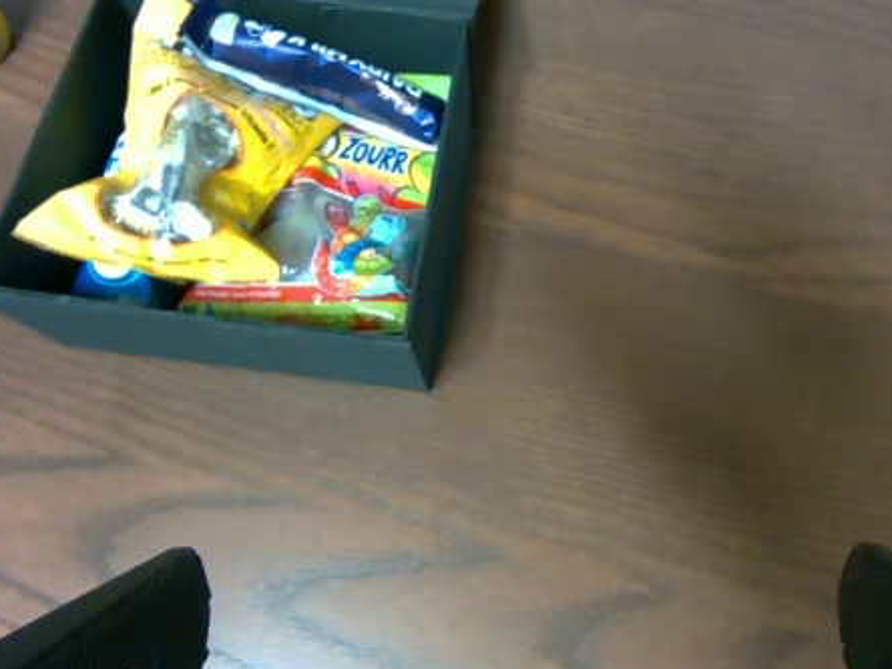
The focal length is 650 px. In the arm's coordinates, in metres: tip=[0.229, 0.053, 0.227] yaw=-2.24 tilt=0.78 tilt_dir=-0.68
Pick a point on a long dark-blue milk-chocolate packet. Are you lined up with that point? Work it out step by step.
Long dark-blue milk-chocolate packet: pixel (290, 67)
Going straight down, the gripper lands at: (506, 599)
Offset right in the picture ≈ -0.116 m
Offset up in the picture ≈ 0.256 m
Picture right, in the arm's axes = (cos(yaw), sin(yaw)) = (cos(-2.24), sin(-2.24)) = (-0.620, -0.784)
Picture up, in the arm's axes = (-sin(yaw), cos(yaw)) = (0.784, -0.620)
Move = offset right * picture right + offset up * picture up = -0.116 * (-0.620, -0.784) + 0.256 * (0.784, -0.620) = (0.273, -0.068) m
Target = tip + move = (0.229, 0.053) + (0.273, -0.068) = (0.502, -0.015) m
Distance to move = sqrt(0.273^2 + (-0.068)^2) = 0.281 m
Lined up (within 0.02 m)? 0.281 >= 0.02, so no
